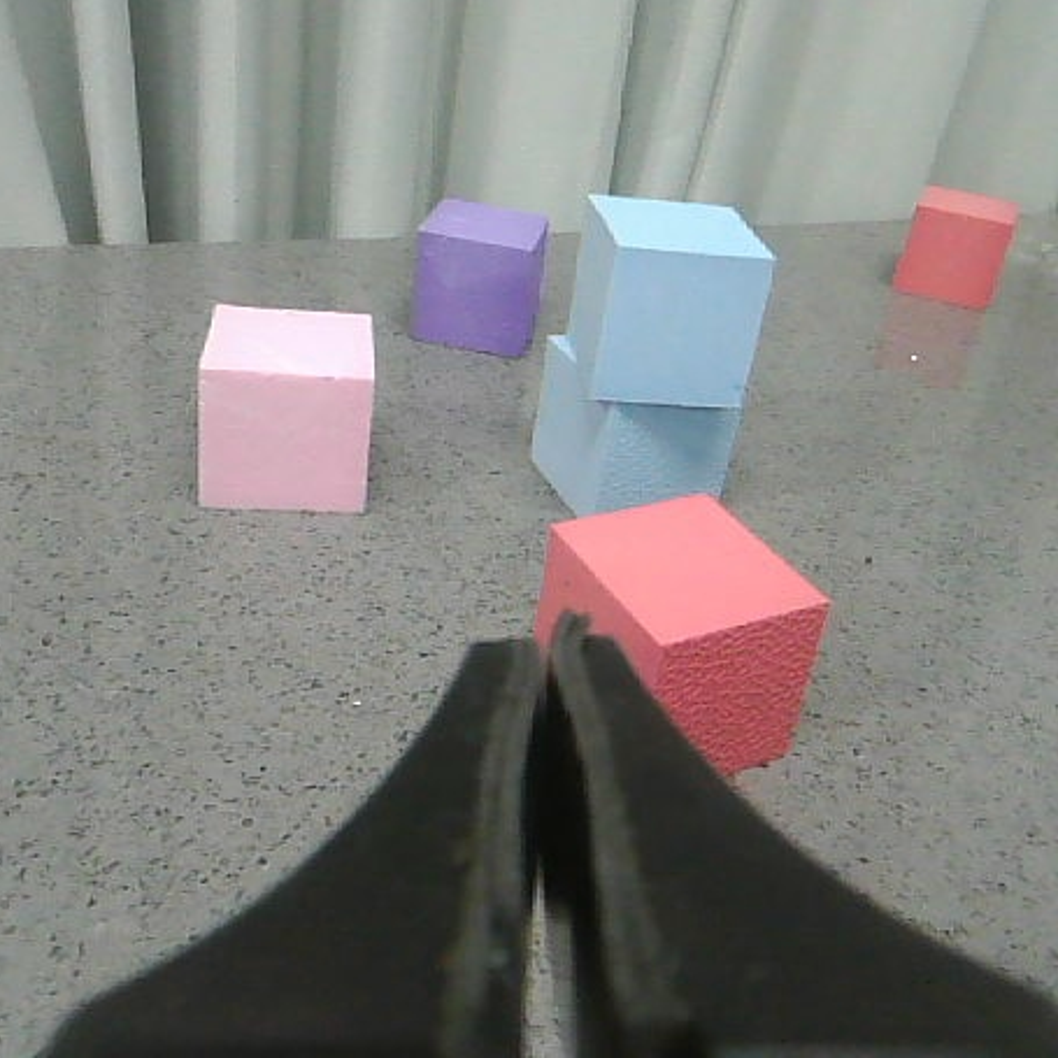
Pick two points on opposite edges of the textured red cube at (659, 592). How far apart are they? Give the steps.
Physical span ≈ 8.8 cm
Opposite edges: (562, 523), (803, 695)
Span in pixels = √((803 − 562)² + (695 − 523)²) = 296 px
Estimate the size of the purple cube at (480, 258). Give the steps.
Physical span ≈ 7.6 cm
Opposite edges: (466, 346), (489, 206)
Span in pixels = √((489 − 466)² + (346 − 206)²) = 142 px
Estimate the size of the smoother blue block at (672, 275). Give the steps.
Physical span ≈ 7.9 cm
Opposite edges: (657, 404), (682, 203)
Span in pixels = √((682 − 657)² + (404 − 203)²) = 203 px
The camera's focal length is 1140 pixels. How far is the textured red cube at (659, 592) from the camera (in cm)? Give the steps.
Depth = focal length × physical span ÷ span in pixels = 1140 × 8.8 ÷ 296 = 33.9 cm
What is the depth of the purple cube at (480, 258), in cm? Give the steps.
Depth = focal length × physical span ÷ span in pixels = 1140 × 7.6 ÷ 142 = 61.0 cm
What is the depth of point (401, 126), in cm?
70.7
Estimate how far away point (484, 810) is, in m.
0.082
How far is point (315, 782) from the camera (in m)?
0.322
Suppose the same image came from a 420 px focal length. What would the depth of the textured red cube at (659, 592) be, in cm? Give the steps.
Depth = focal length × physical span ÷ span in pixels = 420 × 8.8 ÷ 296 = 12.5 cm
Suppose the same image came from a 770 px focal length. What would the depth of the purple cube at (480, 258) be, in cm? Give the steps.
Depth = focal length × physical span ÷ span in pixels = 770 × 7.6 ÷ 142 = 41.2 cm
